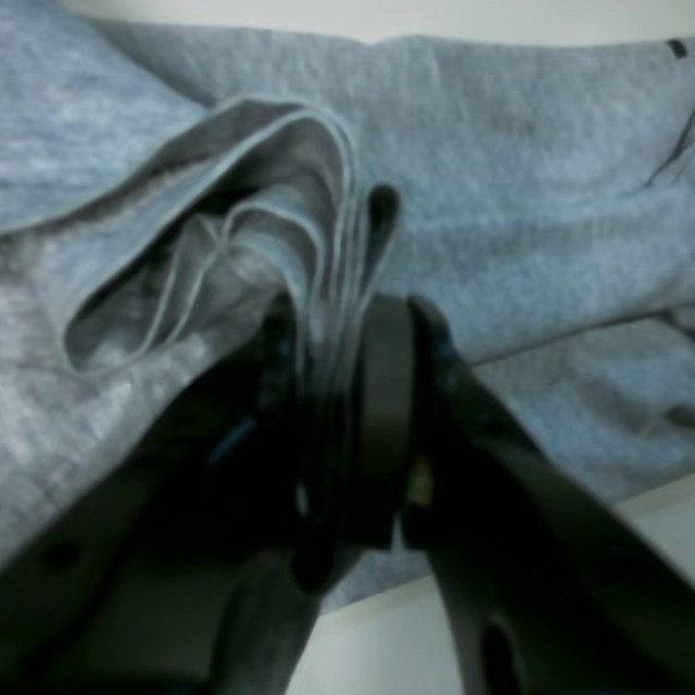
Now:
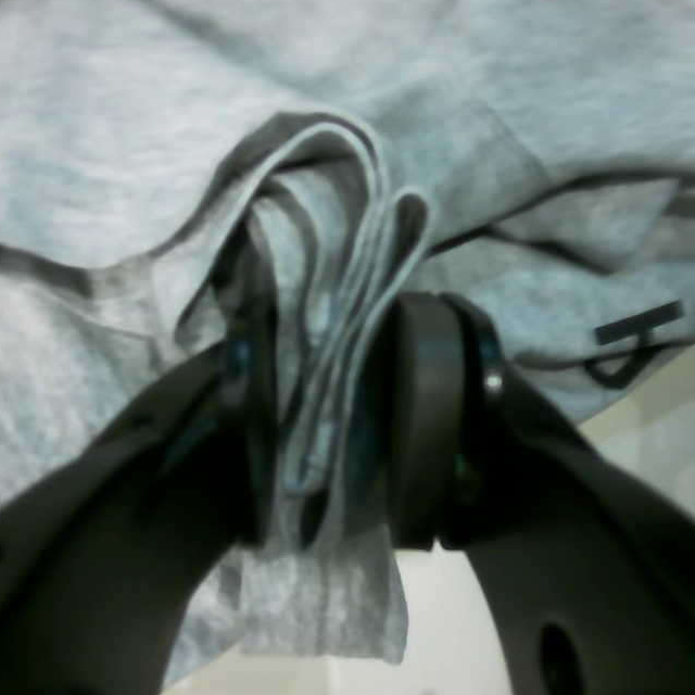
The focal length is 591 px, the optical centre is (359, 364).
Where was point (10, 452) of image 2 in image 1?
hidden
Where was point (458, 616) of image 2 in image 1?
hidden
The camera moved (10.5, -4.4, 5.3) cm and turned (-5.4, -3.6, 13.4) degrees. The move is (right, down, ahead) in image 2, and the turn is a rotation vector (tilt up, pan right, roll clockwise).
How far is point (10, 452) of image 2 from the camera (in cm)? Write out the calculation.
Same point in image 1: hidden, so can't triangulate
Depth by eye ≈ 13.1 cm
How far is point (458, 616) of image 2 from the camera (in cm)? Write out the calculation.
Same point in image 1: hidden, so can't triangulate
Depth by eye ≈ 19.7 cm
